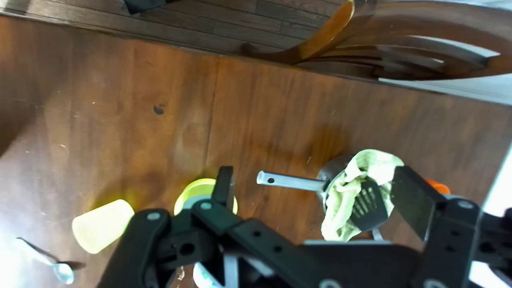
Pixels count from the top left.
Q: To centre the yellow cup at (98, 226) in a zoomed-in view, which direction should the view window pan, left or right?
1: right
2: left
A: 2
Q: If you swept your gaze across the photo from one side edge to the other, which edge, left or right, should you start from to reach the yellow cup as early as possible?
1: left
2: right
A: 1
